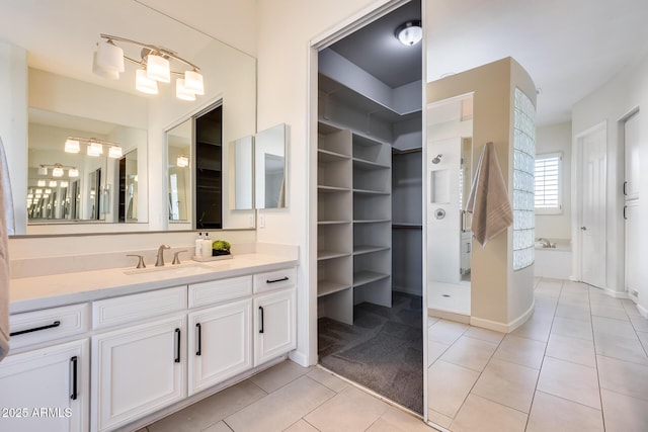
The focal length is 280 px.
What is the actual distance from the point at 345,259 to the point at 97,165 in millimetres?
2152

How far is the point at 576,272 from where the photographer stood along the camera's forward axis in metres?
1.45

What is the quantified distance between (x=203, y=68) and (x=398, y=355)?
2751 mm

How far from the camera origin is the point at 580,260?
1423 mm

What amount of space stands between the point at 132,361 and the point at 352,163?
2474 millimetres

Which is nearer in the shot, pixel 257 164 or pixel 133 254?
pixel 133 254

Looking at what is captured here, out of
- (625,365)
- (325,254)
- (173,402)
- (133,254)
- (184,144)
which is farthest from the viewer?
(325,254)

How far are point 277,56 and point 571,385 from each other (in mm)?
2811

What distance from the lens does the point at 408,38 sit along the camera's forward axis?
8.91ft

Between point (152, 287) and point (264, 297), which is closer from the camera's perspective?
point (152, 287)

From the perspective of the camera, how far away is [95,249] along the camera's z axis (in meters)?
1.71

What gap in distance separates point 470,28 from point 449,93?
0.32 metres

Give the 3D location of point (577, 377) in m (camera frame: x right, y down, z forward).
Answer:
(1.17, 0.75, 1.30)

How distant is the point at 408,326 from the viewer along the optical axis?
2.82 m

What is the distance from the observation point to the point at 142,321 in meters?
1.42

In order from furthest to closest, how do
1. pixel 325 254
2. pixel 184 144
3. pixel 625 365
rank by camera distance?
pixel 325 254, pixel 184 144, pixel 625 365

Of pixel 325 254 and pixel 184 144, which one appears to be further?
pixel 325 254

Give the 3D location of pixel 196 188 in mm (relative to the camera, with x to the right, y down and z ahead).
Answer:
(-994, -214, 2215)

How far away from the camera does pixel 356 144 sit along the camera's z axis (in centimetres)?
341

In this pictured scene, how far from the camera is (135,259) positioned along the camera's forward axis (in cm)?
184

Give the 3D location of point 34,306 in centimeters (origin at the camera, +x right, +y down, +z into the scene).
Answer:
(-116, 36, 113)

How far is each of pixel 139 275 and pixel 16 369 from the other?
56 cm

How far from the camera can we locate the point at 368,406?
5.53ft
